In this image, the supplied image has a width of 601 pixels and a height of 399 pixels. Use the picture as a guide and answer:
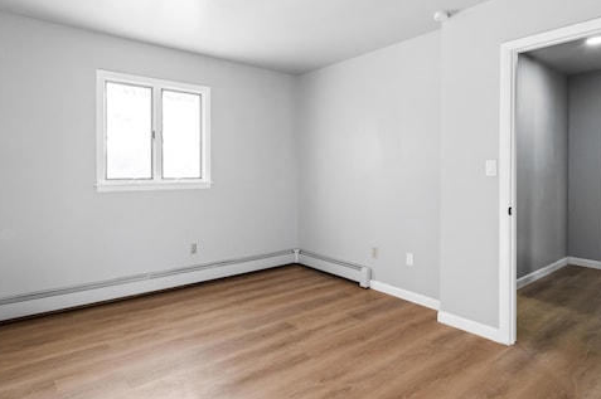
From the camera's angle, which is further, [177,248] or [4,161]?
[177,248]

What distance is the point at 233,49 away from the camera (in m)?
3.90

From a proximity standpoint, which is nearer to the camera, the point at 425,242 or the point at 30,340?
the point at 30,340

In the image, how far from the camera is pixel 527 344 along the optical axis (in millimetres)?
2845

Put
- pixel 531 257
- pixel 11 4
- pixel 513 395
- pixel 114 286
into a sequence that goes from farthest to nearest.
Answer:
1. pixel 531 257
2. pixel 114 286
3. pixel 11 4
4. pixel 513 395

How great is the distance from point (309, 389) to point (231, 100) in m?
3.27

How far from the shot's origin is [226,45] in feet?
12.4

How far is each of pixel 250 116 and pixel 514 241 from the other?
3.10 m

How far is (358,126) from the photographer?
4.20 metres

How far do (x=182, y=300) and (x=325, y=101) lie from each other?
2804mm

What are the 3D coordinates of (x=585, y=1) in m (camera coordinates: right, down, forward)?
(1.78, -1.25, 2.35)

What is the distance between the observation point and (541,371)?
2.46 meters

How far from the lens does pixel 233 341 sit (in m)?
2.82

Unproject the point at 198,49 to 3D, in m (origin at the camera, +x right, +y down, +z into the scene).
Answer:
(-1.10, -1.62, 3.89)

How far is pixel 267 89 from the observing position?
15.5ft

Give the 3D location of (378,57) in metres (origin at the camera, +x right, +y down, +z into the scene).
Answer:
(0.82, -1.51, 3.91)

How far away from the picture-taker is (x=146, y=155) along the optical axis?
3.84 m

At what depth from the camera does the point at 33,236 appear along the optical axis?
3135 mm

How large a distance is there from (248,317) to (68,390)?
142cm

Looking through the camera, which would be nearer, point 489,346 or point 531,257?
point 489,346

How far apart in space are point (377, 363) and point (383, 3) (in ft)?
8.51

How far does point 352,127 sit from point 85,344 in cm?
325

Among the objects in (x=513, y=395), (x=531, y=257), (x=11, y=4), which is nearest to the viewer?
(x=513, y=395)
